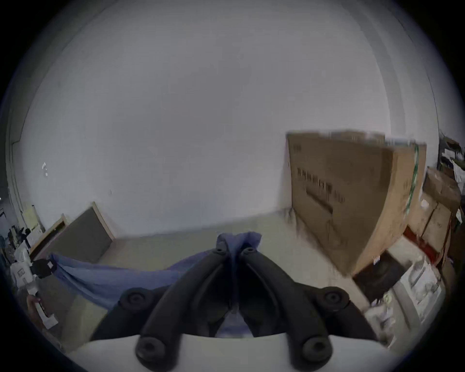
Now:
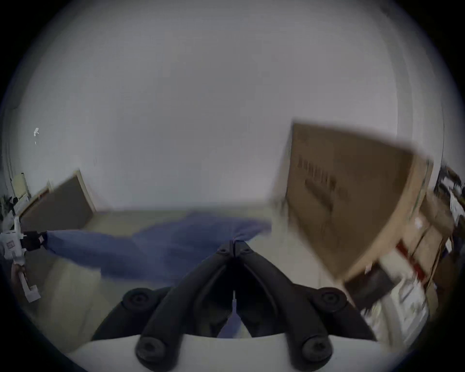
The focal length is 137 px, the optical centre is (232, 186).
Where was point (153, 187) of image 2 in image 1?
[168, 211]
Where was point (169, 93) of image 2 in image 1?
[171, 125]
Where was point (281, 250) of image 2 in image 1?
[291, 254]
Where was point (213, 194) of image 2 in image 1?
[224, 212]
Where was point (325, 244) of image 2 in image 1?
[331, 244]
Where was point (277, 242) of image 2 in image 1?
[287, 248]
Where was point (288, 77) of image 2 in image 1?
[276, 92]
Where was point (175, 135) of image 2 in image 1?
[182, 163]
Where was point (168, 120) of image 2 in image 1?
[174, 150]
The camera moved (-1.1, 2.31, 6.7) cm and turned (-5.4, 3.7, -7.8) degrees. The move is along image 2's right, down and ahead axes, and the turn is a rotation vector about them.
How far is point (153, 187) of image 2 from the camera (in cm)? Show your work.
Match in image 1: (168, 211)
Lens distortion: too large to triangulate
Estimated depth ~ 74.9 cm
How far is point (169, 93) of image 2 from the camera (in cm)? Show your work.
Match in image 1: (171, 125)
Lens distortion: too large to triangulate
Estimated depth ~ 52.8 cm
